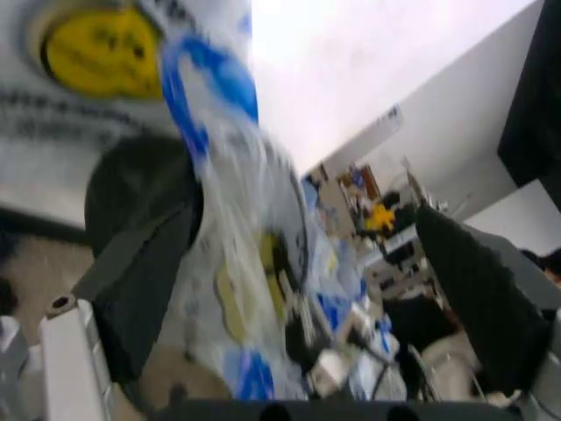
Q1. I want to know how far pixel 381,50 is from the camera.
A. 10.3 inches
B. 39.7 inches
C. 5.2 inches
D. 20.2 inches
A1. D.

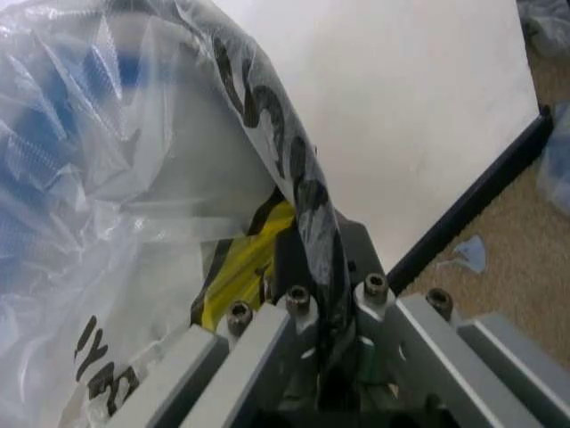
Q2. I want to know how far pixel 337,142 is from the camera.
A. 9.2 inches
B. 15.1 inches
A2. B.

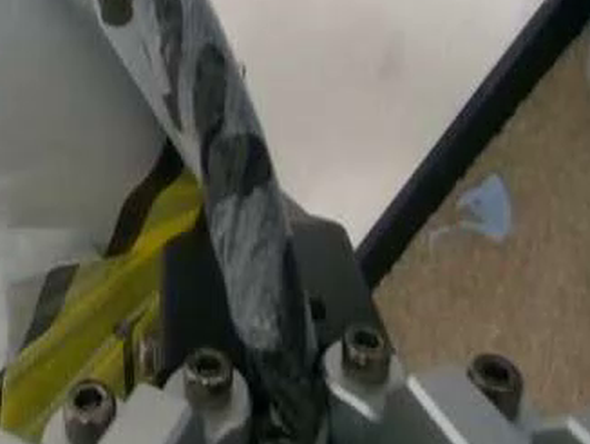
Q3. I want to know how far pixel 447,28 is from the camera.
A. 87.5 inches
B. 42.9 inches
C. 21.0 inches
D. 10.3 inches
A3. C.

